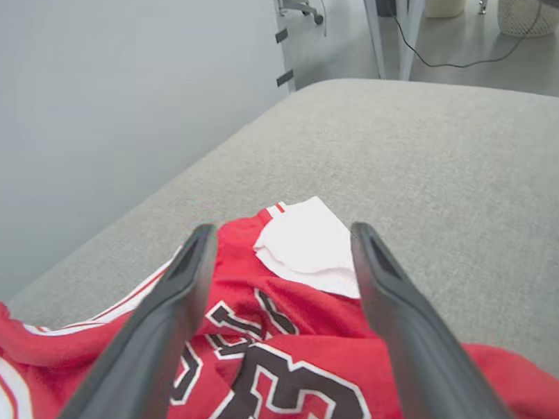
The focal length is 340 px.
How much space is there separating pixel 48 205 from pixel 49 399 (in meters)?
0.397

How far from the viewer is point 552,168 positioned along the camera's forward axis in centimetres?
32.4

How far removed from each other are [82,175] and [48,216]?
0.263 feet

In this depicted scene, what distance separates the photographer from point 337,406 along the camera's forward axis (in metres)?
0.163

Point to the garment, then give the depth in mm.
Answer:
(270, 388), 175 mm

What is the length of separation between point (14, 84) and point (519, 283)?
0.589m

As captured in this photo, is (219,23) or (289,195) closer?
(289,195)

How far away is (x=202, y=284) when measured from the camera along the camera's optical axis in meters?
0.090

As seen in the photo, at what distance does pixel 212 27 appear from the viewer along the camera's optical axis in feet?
2.035

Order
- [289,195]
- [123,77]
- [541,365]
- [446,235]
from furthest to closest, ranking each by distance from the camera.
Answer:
[123,77] > [289,195] > [446,235] > [541,365]

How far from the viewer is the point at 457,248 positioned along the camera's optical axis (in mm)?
262

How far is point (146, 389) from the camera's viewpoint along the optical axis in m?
0.061

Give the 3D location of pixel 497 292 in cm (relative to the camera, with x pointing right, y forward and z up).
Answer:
(14.7, 23.1, -5.6)

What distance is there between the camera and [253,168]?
1.318 ft

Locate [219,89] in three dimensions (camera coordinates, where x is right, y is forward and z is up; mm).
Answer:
(-121, 678, 242)

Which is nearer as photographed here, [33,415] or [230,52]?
[33,415]

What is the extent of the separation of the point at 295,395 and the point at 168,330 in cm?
12.5

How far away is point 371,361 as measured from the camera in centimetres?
17.4
